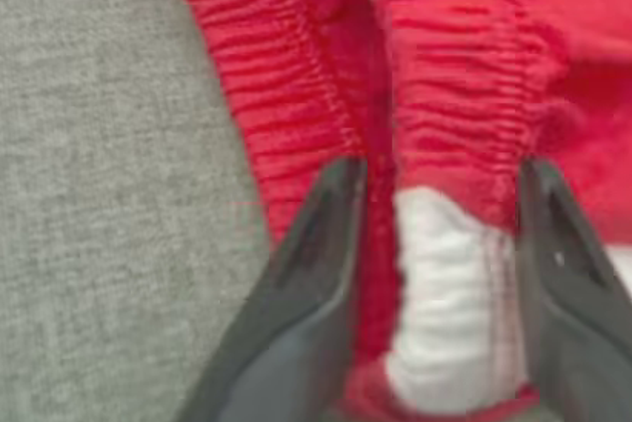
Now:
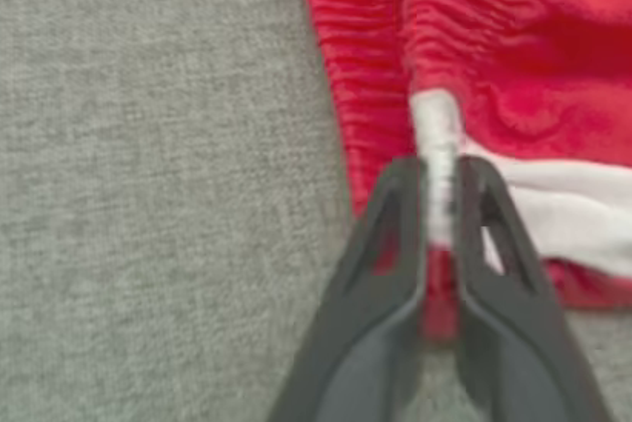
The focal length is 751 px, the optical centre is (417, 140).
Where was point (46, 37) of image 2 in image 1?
out of view
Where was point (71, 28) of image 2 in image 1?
out of view
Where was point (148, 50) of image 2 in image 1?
out of view
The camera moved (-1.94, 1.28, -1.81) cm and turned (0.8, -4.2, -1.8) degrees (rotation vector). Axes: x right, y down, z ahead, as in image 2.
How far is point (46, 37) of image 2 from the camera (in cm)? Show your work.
Same point in image 1: out of view, so can't triangulate
Depth ~ 12.3 cm
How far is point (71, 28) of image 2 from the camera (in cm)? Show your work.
Same point in image 1: out of view, so can't triangulate
Depth ~ 12.5 cm
